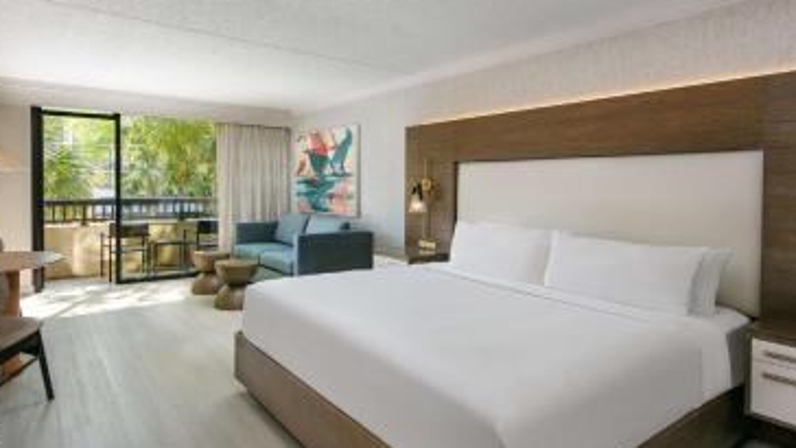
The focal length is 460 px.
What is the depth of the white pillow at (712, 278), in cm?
239.1
